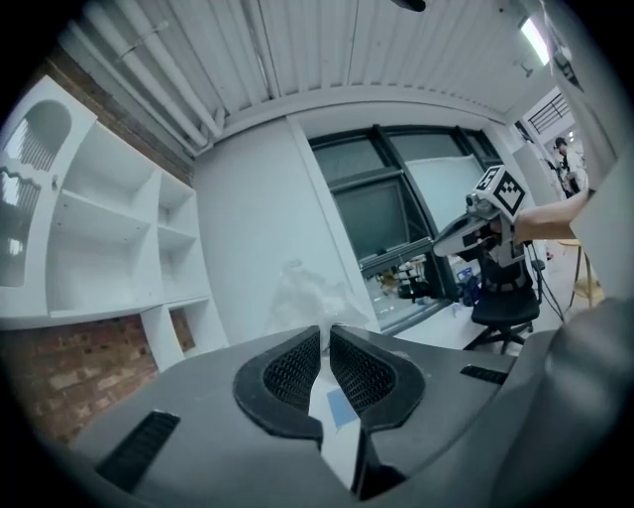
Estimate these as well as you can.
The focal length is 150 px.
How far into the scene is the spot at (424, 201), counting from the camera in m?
1.32
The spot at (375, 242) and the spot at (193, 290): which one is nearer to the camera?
spot at (193, 290)
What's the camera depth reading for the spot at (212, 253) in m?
1.02
